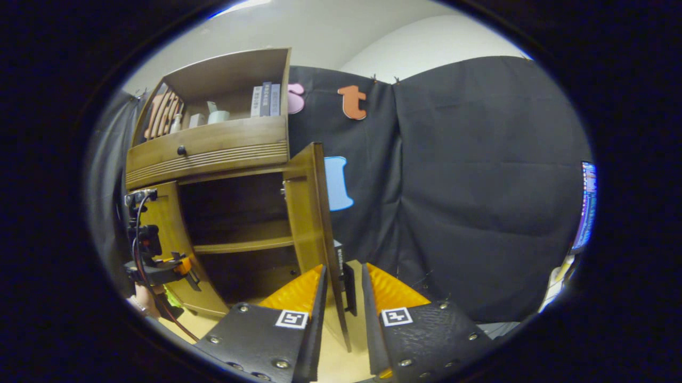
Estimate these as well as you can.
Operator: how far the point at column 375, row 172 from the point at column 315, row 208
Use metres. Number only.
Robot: 0.831
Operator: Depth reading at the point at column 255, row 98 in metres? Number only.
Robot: 0.511
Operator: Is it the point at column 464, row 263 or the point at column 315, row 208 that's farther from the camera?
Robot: point at column 464, row 263
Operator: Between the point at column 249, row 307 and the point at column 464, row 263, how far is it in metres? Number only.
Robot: 0.933
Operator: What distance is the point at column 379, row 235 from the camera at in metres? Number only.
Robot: 1.000
